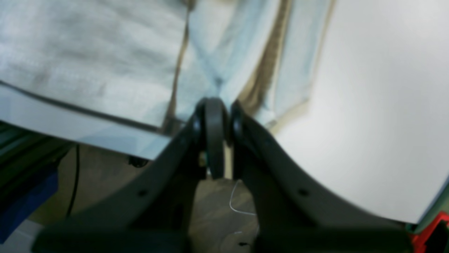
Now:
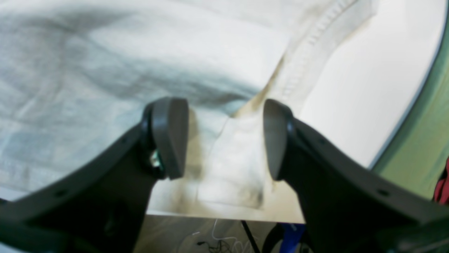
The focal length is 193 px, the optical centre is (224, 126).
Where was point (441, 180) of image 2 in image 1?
out of view
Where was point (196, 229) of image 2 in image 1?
[238, 229]
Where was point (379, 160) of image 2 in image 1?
out of view
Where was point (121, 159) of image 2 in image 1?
on the gripper
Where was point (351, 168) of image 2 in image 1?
on the gripper
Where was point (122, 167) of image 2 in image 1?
on the gripper
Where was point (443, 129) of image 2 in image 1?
out of view
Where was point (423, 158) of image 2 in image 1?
out of view
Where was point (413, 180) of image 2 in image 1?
out of view
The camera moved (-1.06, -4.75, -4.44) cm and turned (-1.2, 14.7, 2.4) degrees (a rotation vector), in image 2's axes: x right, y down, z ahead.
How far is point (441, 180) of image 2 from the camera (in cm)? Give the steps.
Same point in image 1: out of view, so can't triangulate
Estimated depth ~ 29.6 cm
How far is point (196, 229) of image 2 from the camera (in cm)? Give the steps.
Same point in image 1: (238, 229)
Lens distortion: small
With the camera's turn undone = (238, 229) rotated by (1.2, -14.7, -2.4) degrees = (192, 225)
Parallax in x = 192 - 196 = -4 px, too small to triangulate
Estimated depth ~ 115.1 cm
